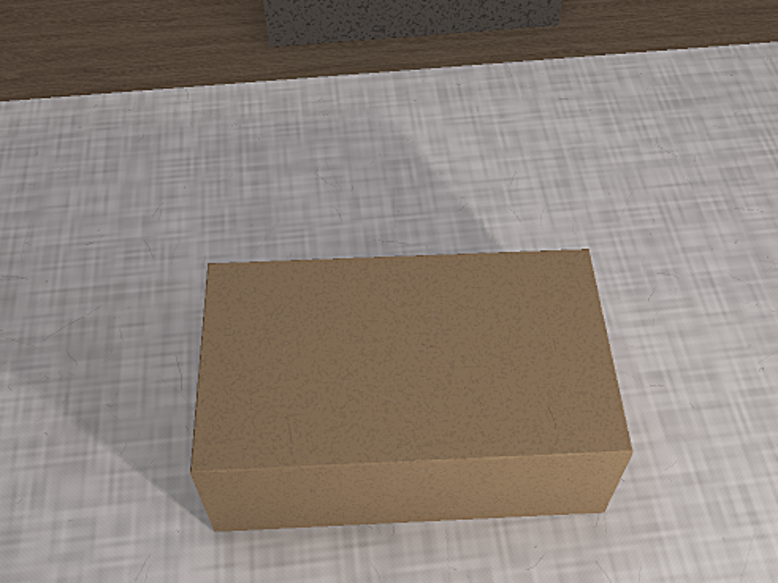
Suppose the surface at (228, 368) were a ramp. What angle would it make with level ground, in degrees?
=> 0
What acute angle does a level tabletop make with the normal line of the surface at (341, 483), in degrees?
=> 0
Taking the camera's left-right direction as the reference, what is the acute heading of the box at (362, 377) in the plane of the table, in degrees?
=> 3
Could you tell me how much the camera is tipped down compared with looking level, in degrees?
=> 55
